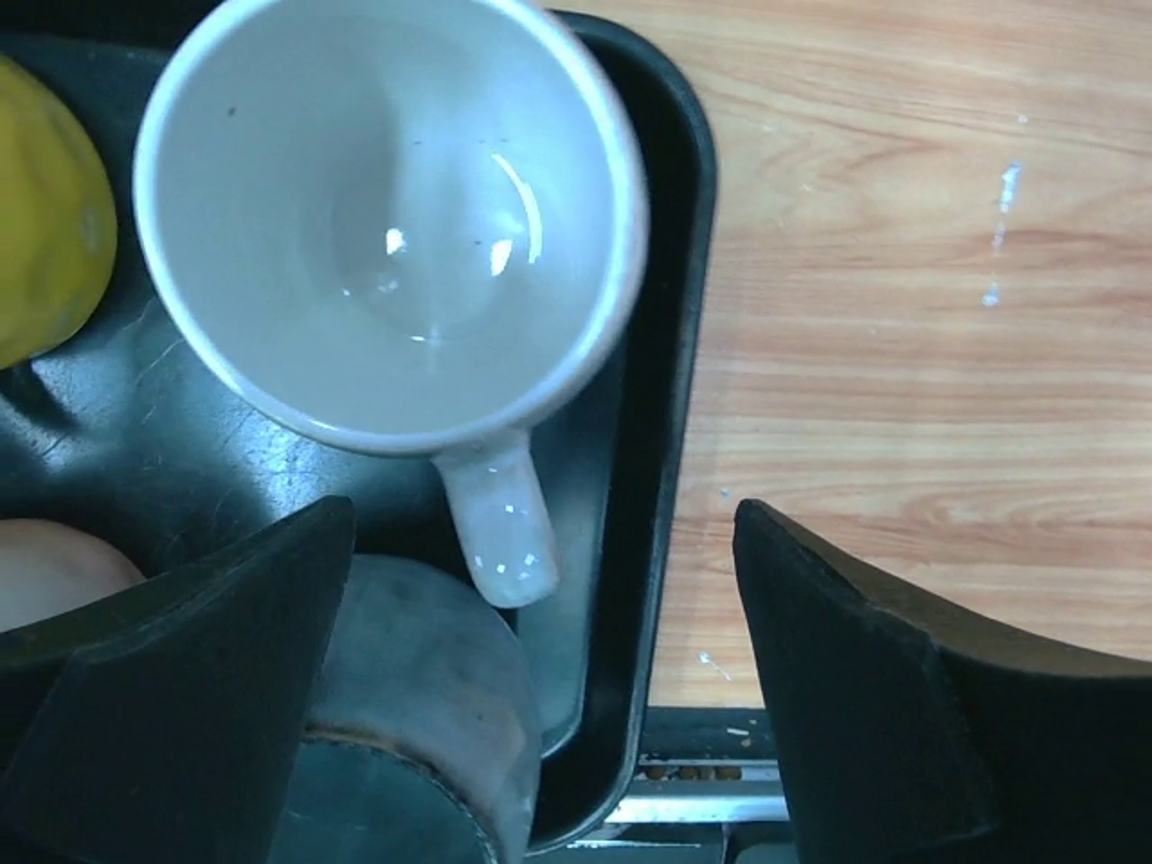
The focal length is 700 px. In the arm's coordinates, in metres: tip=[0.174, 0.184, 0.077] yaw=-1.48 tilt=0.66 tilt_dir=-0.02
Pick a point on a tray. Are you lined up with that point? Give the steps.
Tray: pixel (126, 445)
Spot straight below the gripper: (540, 519)
Error right in the picture ≈ -0.116 m
Error up in the picture ≈ 0.003 m
Picture right, in the arm's axes = (cos(yaw), sin(yaw)) = (cos(-1.48), sin(-1.48)) = (0.091, -0.996)
Picture up, in the arm's axes = (-sin(yaw), cos(yaw)) = (0.996, 0.091)
Move = error right · picture right + error up · picture up = -0.116 · (0.091, -0.996) + 0.003 · (0.996, 0.091) = (-0.008, 0.116) m
Target = tip + move = (0.174, 0.184) + (-0.008, 0.116) = (0.166, 0.300) m
Distance to move = √((-0.008)² + 0.116²) = 0.116 m
Lined up (within 0.02 m)? 0.116 ≥ 0.02, so no
